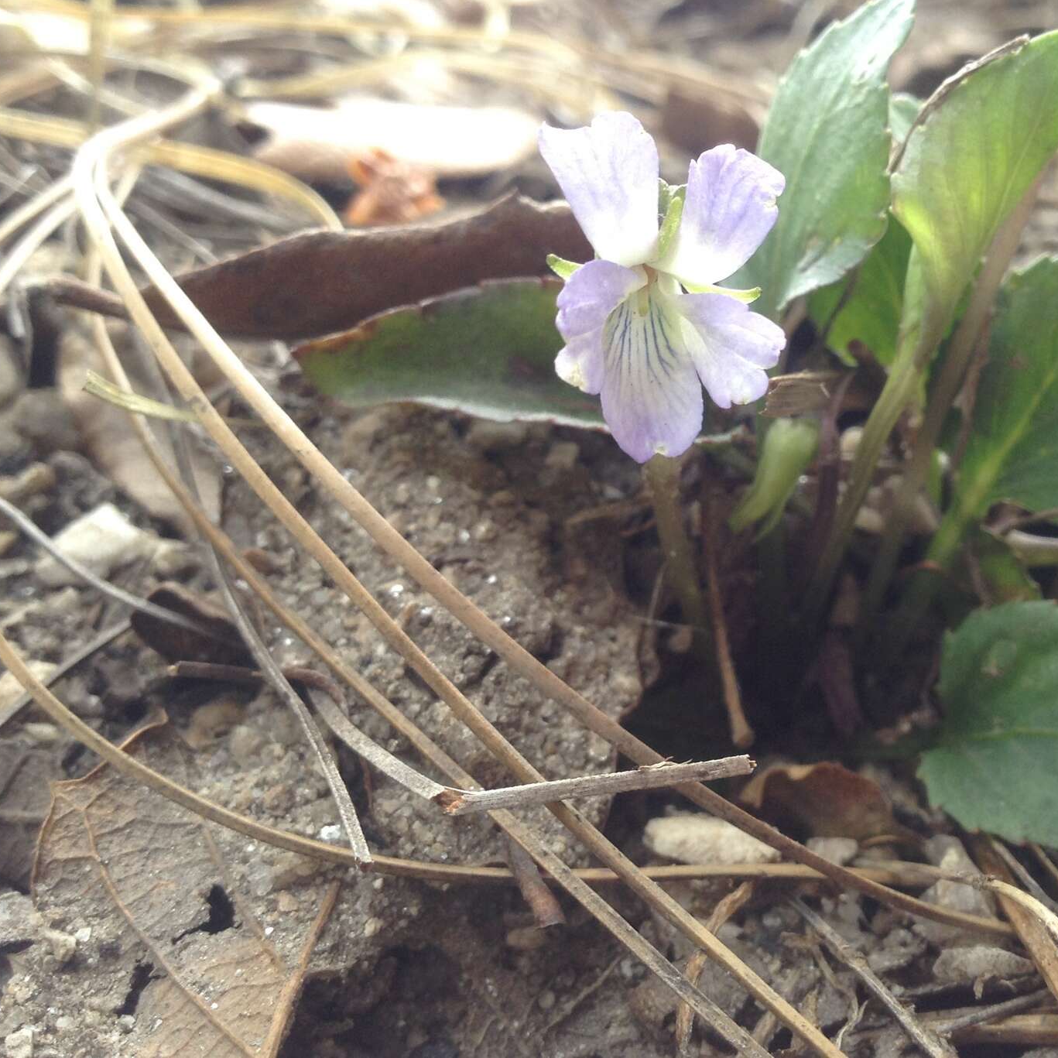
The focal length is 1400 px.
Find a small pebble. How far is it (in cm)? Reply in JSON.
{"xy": [97, 546], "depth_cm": 10.2}
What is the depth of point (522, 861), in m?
0.085
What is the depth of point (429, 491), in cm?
10.0
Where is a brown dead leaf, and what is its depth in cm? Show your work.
Location: (374, 271)
Endpoints: (155, 312), (577, 229)
Size in the image = sqrt((577 - 155)**2 + (312 - 229)**2) = 430 px
Physical size ~ 3.1 cm
Distance = focal length * physical size / size in the image = 1400 * 3.1 / 430 = 10.1 cm
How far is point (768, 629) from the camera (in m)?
0.110
